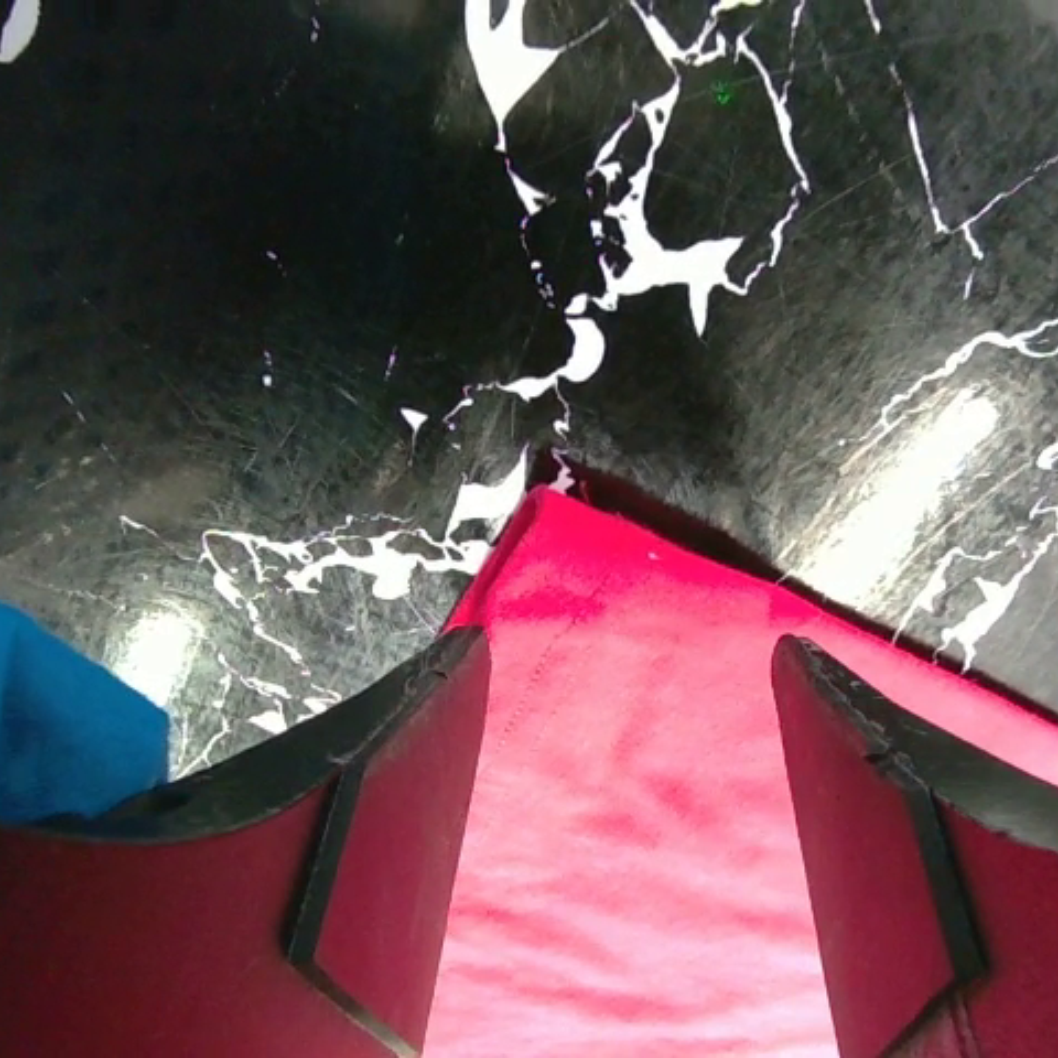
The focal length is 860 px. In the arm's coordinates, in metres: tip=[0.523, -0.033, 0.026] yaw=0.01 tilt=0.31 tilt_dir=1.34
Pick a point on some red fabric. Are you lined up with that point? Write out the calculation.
Red fabric: pixel (633, 920)
Where the gripper would land: (626, 618)
Gap right in the image ≈ 0.002 m
Gap up in the image ≈ -0.094 m
Image right, in the arm's axes = (cos(yaw), sin(yaw)) = (cos(0.01), sin(0.01)) = (1.000, 0.010)
Image up, in the arm's axes = (-sin(yaw), cos(yaw)) = (-0.010, 1.000)
Move = gap right × image right + gap up × image up = 0.002 × (1.000, 0.010) + (-0.094) × (-0.010, 1.000) = (0.003, -0.094) m
New position = tip + move = (0.523, -0.033) + (0.003, -0.094) = (0.526, -0.127) m
Distance to move = √(0.003² + (-0.094)²) = 0.094 m
Lined up (within 0.02 m)? 0.094 ≥ 0.02, so no
